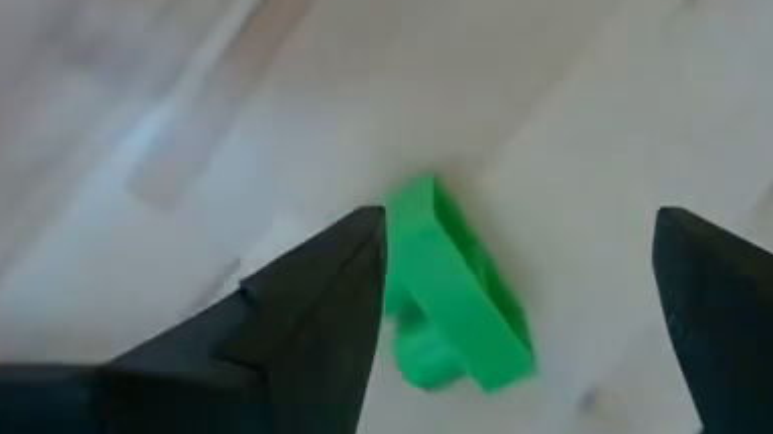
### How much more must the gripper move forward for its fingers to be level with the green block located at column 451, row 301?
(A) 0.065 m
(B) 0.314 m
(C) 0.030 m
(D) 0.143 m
A

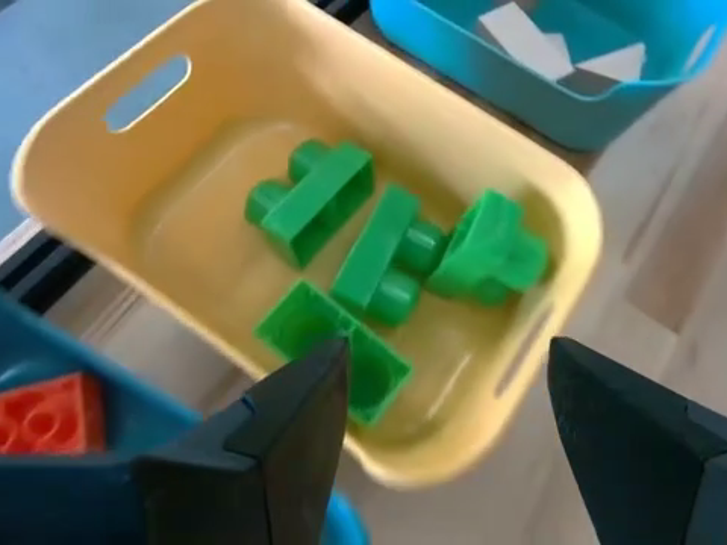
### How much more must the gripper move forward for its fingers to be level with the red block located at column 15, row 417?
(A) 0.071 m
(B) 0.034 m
A

